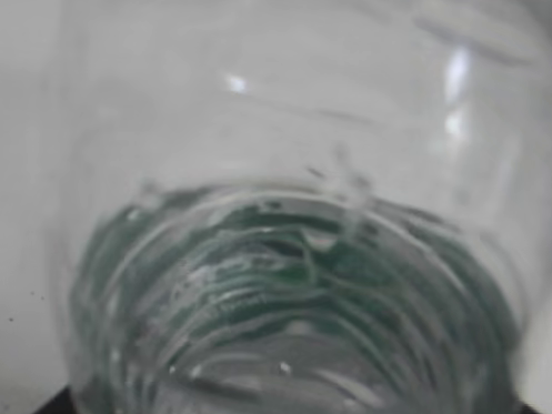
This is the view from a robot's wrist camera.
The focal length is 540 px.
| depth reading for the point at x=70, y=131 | 25.4 centimetres |
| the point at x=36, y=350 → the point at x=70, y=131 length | 12.2 centimetres |
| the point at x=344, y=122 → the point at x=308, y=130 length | 2.3 centimetres |
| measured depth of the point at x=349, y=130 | 28.8 centimetres |
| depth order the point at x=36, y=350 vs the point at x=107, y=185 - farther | the point at x=107, y=185 |
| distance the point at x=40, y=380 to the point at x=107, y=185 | 9.4 centimetres |
